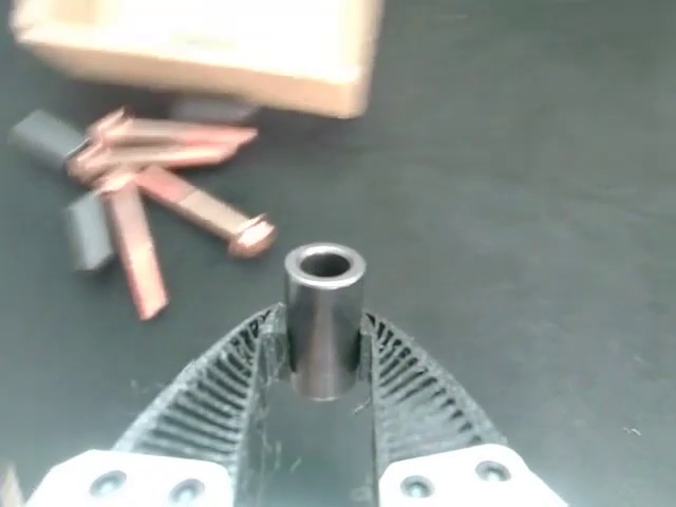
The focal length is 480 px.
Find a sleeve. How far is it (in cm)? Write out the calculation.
Position in the image: (324, 306)
Endpoints: (286, 322), (360, 322)
Apparent size = 360 - 286 = 74 px
Actual size ≈ 1.8 cm
Distance = focal length × actual size / apparent size = 480 × 1.8 / 74 = 11.7 cm
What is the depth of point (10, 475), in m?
0.233
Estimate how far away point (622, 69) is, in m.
0.252
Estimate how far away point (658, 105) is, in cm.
24.8
